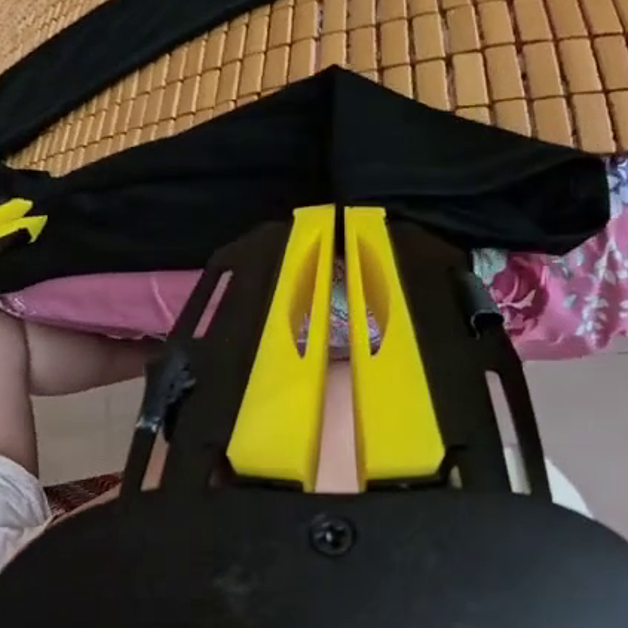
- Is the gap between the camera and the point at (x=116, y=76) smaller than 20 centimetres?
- no
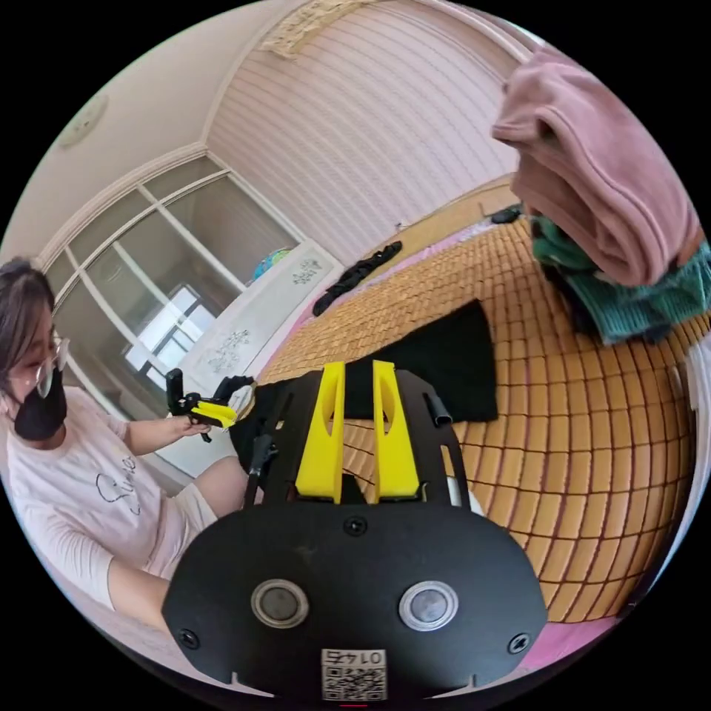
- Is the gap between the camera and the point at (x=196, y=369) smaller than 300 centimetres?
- yes
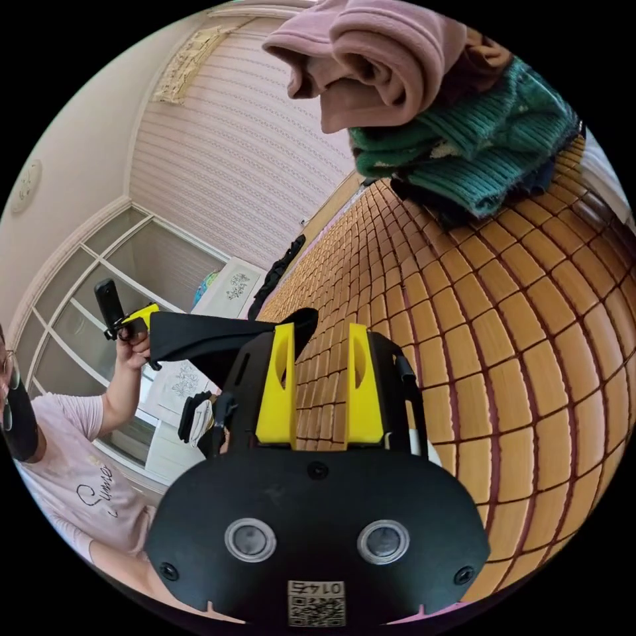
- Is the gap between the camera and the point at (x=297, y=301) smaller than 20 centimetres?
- no
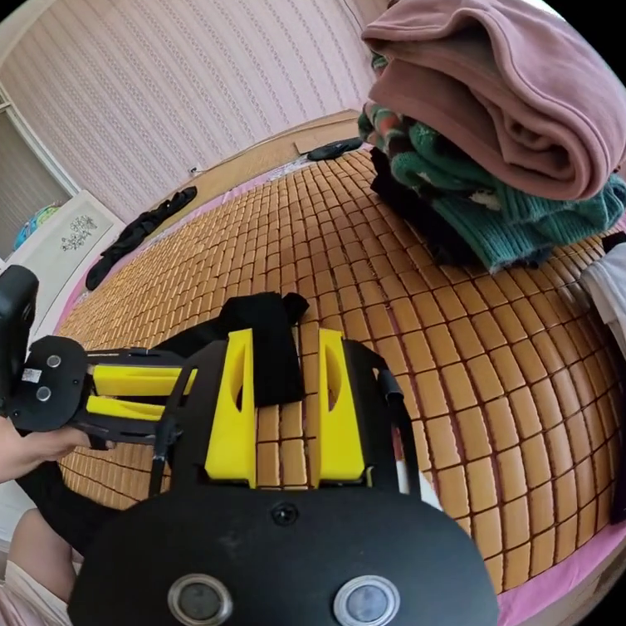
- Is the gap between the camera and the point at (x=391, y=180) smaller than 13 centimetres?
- no
